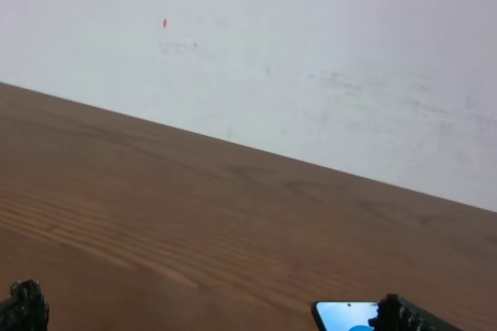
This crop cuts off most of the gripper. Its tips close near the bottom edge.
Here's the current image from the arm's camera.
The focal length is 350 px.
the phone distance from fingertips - 26 cm
